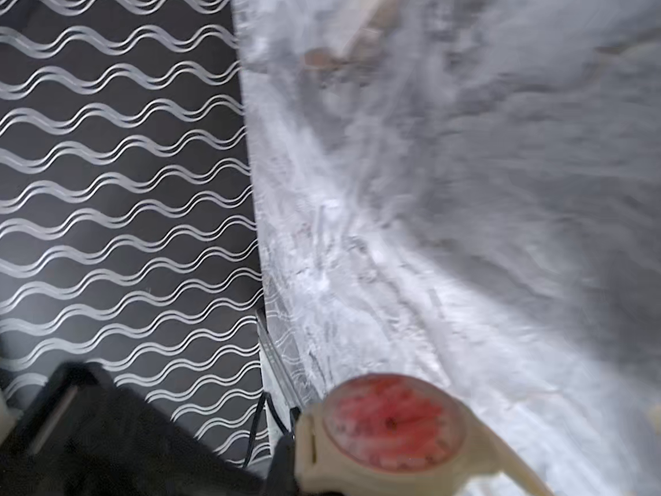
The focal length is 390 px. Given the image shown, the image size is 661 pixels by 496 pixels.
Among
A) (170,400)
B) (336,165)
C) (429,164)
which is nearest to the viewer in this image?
(429,164)

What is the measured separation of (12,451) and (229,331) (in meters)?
0.546

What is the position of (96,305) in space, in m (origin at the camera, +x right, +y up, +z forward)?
(-0.342, -0.077, 0.546)

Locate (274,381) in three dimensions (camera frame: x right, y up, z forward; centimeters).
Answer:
(-8.7, -18.9, 59.3)

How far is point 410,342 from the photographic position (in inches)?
8.24

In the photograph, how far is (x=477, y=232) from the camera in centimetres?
14.9

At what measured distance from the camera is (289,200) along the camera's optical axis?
0.370 meters

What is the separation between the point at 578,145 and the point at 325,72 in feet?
0.565

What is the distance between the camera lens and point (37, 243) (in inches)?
19.32

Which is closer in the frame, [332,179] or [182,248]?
[332,179]

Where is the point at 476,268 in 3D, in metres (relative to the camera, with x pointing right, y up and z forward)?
(0.055, -0.007, 0.154)

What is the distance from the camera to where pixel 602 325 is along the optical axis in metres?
0.113

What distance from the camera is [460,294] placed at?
165 mm

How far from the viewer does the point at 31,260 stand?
1.619ft

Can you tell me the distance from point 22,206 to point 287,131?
38.4cm

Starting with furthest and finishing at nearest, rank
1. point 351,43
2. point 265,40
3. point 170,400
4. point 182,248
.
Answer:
point 170,400 → point 182,248 → point 265,40 → point 351,43

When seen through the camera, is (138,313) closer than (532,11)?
No

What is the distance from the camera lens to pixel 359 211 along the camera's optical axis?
0.237 metres

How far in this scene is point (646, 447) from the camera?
0.109m

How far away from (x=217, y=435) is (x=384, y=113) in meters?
0.671

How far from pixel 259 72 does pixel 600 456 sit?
1.244 feet

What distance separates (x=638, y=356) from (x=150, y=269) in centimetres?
57.6

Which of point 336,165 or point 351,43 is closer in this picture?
point 351,43
